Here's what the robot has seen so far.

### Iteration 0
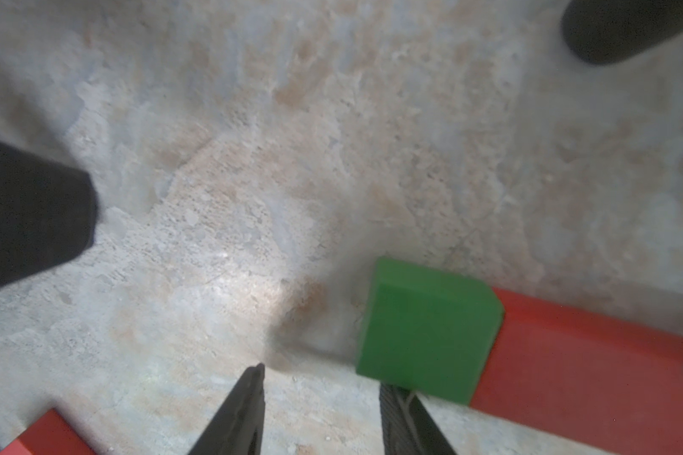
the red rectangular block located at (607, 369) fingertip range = 7.5 cm

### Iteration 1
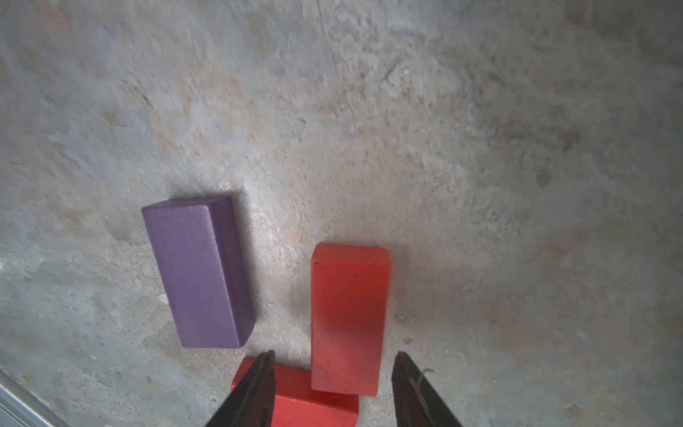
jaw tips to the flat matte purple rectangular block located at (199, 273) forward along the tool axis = 1.8 cm
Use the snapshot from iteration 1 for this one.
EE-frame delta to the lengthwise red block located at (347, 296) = right: 0.5 cm; up: 2.3 cm; forward: 0.9 cm
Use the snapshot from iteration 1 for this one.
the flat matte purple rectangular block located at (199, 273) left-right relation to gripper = left
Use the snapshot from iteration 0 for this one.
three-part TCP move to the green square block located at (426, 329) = right: 2.6 cm; up: 3.0 cm; back: 0.9 cm
